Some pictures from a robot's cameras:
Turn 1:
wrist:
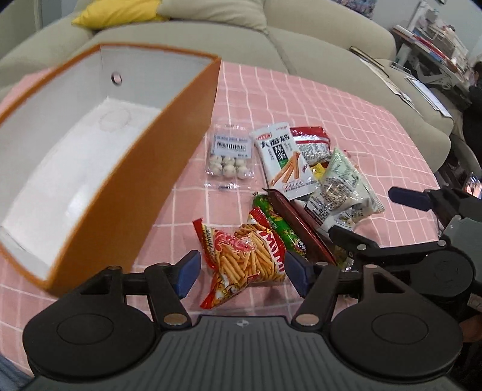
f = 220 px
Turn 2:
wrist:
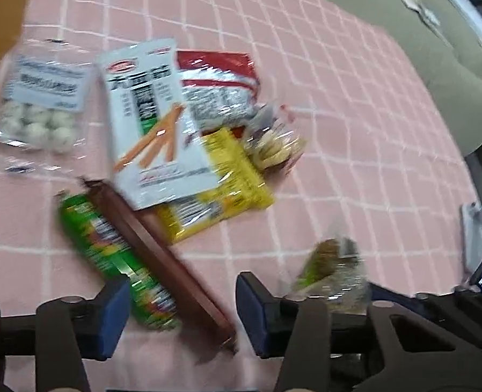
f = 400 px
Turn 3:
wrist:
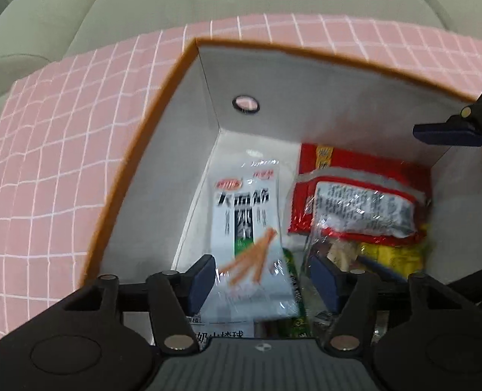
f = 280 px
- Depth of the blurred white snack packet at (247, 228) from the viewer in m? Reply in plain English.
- Roughly 0.212 meters.
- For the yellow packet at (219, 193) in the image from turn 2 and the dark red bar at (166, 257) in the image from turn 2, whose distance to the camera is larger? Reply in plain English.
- The yellow packet.
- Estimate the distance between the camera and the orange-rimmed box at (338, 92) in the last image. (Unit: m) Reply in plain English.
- Estimated at 0.179 meters.
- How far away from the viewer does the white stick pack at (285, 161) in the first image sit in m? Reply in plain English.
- Around 0.292 meters.
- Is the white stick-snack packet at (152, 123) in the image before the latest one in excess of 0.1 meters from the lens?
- Yes
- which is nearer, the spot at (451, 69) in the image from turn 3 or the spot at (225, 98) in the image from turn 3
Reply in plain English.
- The closer one is the spot at (225, 98) in the image from turn 3.
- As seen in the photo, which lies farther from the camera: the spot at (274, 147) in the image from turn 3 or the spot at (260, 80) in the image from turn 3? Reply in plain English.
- The spot at (274, 147) in the image from turn 3 is farther.
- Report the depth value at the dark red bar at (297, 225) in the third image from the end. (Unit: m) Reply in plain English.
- The depth is 0.238 meters.
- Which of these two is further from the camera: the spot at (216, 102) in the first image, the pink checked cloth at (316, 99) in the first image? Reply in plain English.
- The pink checked cloth at (316, 99) in the first image is further away.
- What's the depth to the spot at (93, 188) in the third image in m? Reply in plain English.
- The camera is 0.257 meters from the spot at (93, 188) in the third image.
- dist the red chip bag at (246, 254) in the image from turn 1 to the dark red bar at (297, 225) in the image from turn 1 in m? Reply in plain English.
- The distance is about 0.078 meters.
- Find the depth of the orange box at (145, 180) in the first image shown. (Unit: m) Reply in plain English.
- 0.167 meters.
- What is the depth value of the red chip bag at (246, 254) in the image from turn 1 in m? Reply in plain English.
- Somewhere near 0.187 meters.
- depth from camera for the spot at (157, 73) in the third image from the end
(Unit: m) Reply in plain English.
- 0.267 meters or so.
